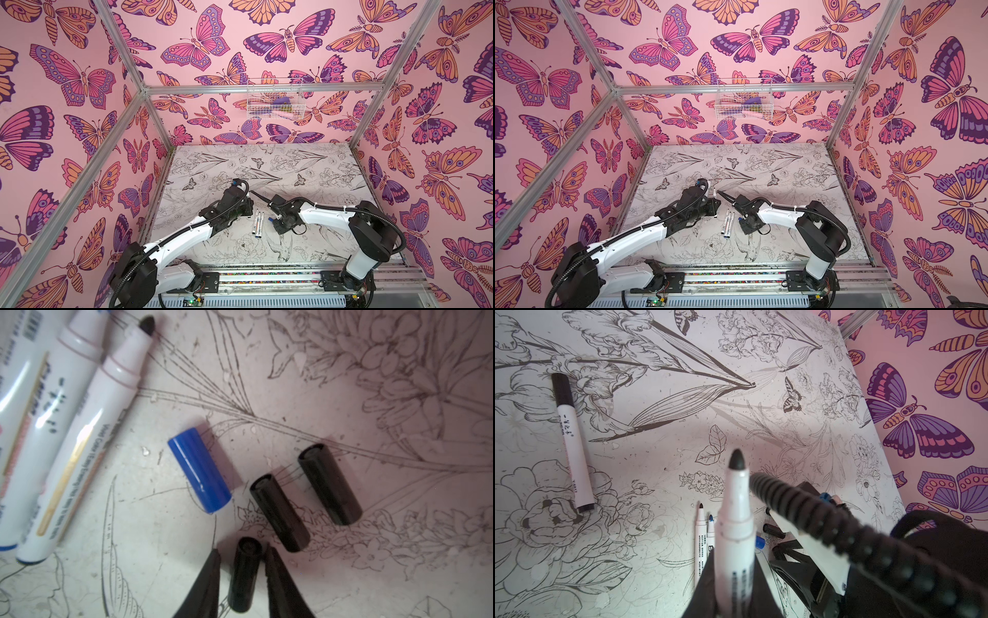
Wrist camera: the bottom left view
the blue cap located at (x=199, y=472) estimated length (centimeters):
3.4
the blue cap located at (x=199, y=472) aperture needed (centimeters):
1.3
